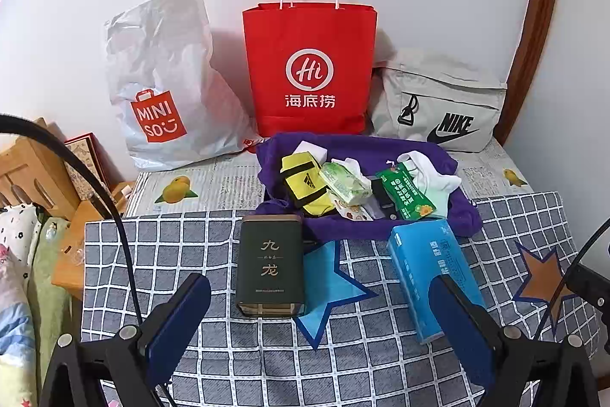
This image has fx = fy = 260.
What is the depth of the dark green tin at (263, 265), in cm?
30.3
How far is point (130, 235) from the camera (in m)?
0.35
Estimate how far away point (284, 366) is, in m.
0.27
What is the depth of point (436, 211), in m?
0.41
